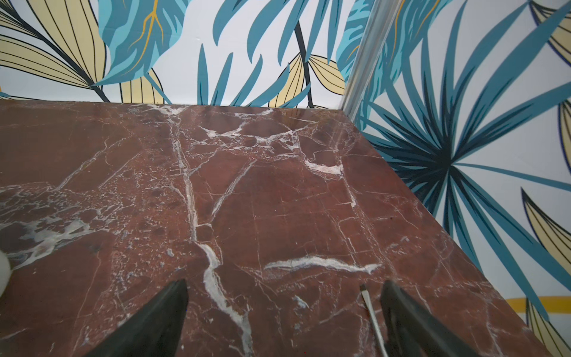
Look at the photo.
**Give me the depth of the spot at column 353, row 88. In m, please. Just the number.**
0.489

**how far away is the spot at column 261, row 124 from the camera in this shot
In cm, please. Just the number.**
39.2

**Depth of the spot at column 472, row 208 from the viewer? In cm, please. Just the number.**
28.6

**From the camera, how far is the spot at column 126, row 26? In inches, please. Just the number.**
13.2

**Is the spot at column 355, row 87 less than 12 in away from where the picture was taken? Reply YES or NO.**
NO

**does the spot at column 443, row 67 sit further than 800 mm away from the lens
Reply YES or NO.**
NO

